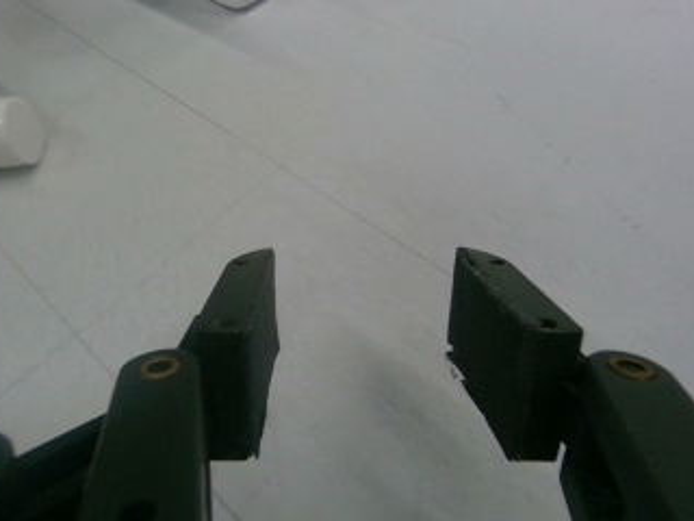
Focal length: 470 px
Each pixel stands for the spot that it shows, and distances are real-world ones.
The straight-line distance between the spot at (371,150) and the spot at (603,218) is 3 inches.
Of the pair the spot at (686,211) and the spot at (541,100), the one farther out is the spot at (541,100).
Of the spot at (450,394) and the spot at (371,150), the lower depth value goes to the spot at (450,394).
Comparing the spot at (211,72) and the spot at (603,218), the more distant object is the spot at (211,72).
